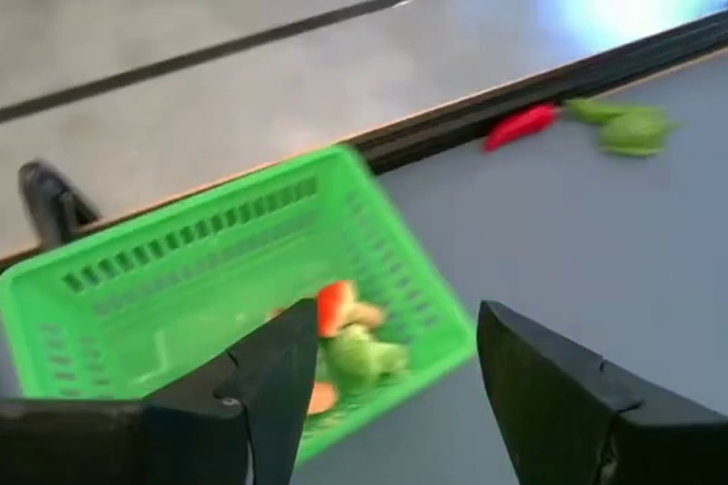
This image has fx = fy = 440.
Measured from the gripper fingertips, where does the mushroom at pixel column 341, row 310 sit? Use mm and the camera axes x right, y down, z forward, and give x, y, z.
Answer:
[-14, 11, 98]
